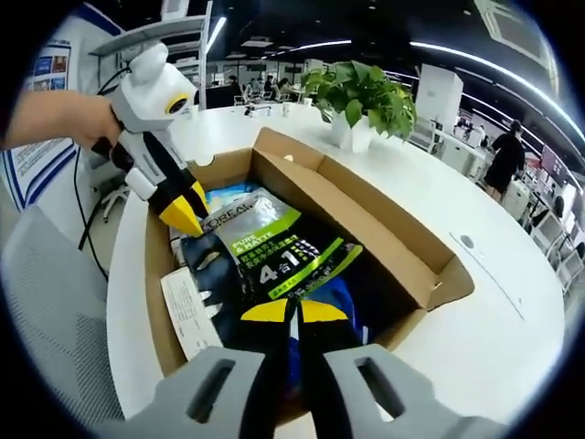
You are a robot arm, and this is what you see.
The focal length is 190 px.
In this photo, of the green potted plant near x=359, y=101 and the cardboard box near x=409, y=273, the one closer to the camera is the cardboard box.
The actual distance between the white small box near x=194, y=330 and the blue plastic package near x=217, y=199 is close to 19 cm.
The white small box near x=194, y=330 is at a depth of 10 cm.
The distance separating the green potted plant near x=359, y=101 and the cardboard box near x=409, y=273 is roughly 47 cm.
